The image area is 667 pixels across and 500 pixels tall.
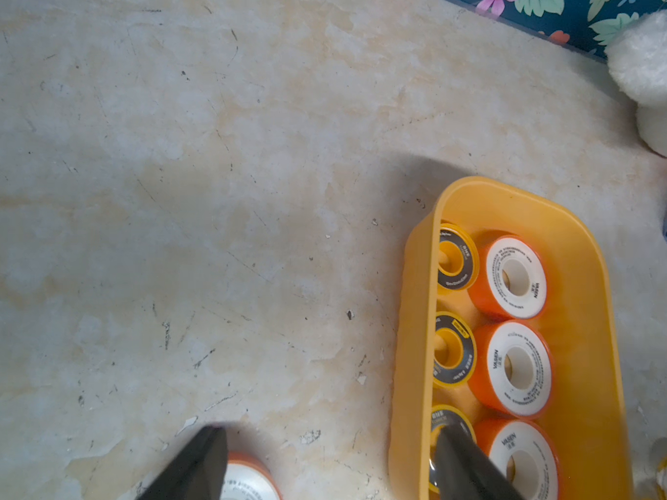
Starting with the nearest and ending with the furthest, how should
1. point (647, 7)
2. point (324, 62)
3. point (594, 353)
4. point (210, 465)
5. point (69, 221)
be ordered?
point (210, 465)
point (69, 221)
point (594, 353)
point (324, 62)
point (647, 7)

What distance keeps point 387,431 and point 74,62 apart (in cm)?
34.7

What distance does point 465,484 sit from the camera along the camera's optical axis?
0.077 m

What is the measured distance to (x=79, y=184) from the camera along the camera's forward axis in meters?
0.227

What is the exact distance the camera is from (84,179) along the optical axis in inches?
9.02

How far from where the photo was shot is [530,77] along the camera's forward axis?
0.412 metres

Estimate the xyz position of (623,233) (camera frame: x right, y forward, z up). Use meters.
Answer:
(0.346, 0.384, 0.018)

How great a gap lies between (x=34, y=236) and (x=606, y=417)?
40.2cm

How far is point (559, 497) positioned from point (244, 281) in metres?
0.273

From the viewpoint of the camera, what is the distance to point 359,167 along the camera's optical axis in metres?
0.298

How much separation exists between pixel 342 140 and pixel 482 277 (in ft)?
0.546

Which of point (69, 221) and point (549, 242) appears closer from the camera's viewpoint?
point (69, 221)

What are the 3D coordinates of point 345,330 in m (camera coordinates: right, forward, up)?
(0.009, 0.253, -0.058)

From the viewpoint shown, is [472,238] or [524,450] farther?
[472,238]

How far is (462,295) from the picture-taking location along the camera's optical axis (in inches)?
11.10

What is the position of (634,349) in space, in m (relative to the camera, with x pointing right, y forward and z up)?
(0.320, 0.339, -0.098)

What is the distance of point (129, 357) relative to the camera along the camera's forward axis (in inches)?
8.19

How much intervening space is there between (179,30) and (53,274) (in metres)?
0.208

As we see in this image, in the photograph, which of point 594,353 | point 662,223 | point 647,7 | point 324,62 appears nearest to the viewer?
point 594,353

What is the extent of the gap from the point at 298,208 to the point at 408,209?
0.337ft

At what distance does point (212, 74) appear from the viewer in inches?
11.05

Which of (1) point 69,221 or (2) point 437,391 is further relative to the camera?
(2) point 437,391

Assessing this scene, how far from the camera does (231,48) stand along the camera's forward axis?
29.3cm
